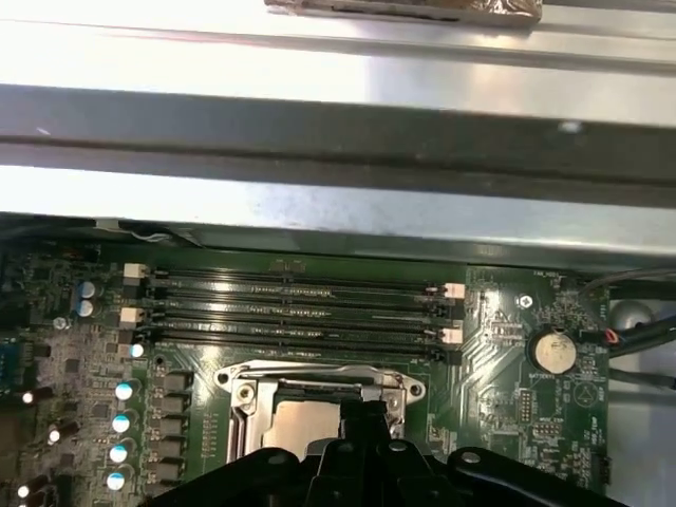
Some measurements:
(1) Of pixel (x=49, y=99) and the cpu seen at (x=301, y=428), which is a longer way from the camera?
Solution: The more distant is the cpu seen at (x=301, y=428).
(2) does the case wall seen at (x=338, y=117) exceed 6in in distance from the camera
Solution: no
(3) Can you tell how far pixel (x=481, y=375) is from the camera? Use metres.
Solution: Maybe 0.205m.
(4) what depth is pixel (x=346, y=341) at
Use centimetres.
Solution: Pixel (x=346, y=341) sits about 20.4cm away.
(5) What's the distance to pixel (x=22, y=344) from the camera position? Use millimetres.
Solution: That's 204mm.
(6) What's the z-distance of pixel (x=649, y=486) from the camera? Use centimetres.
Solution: The depth is 21.6cm.
